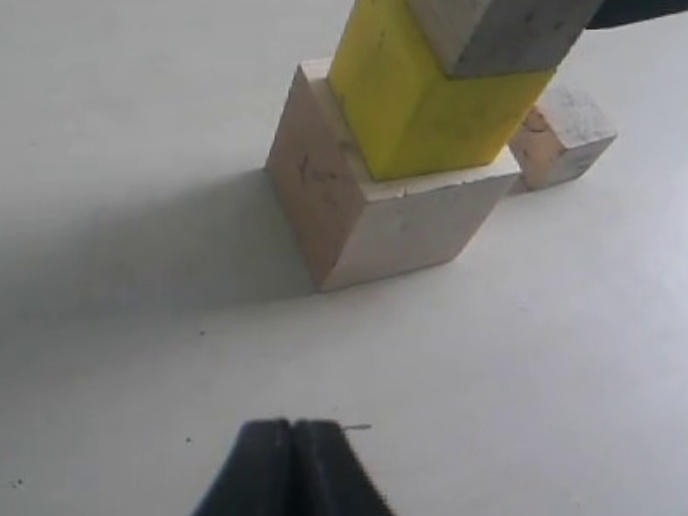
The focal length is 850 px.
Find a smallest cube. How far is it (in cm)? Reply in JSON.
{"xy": [565, 134], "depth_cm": 45.6}
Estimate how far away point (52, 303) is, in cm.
38.5
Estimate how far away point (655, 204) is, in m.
0.50
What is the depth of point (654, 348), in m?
0.45
